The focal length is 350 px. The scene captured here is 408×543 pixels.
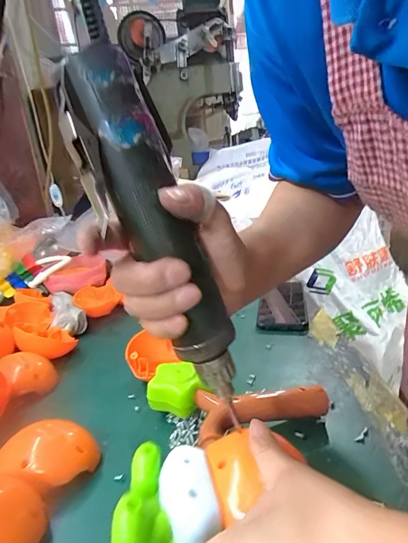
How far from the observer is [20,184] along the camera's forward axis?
37.50 inches

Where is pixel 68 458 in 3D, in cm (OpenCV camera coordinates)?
(-11.5, 15.9, 29.9)

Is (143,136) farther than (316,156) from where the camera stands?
No

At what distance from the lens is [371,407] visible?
1.203ft

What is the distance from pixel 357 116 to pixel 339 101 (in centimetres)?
1.5

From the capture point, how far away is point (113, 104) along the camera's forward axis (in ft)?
0.618

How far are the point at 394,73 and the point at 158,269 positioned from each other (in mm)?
154

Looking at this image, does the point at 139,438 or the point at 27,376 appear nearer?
the point at 139,438

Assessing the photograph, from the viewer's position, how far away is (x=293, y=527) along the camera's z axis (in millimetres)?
151

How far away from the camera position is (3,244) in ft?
2.364

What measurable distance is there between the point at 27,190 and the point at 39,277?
440 millimetres

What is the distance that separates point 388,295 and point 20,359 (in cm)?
109.0

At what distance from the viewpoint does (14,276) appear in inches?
28.87

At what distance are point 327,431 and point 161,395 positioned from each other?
165 millimetres

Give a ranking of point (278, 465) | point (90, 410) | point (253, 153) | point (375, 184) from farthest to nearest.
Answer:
point (253, 153) > point (90, 410) > point (375, 184) > point (278, 465)

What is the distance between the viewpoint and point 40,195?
993 millimetres

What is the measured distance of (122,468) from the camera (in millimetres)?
319

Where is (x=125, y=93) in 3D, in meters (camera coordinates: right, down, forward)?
(-0.043, -0.097, 0.193)

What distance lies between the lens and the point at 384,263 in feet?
3.729

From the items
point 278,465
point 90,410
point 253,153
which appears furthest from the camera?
point 253,153

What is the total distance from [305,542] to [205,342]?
4.17 inches

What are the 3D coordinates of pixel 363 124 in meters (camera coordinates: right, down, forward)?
(0.091, -0.084, 0.201)

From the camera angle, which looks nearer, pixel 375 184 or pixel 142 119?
pixel 142 119
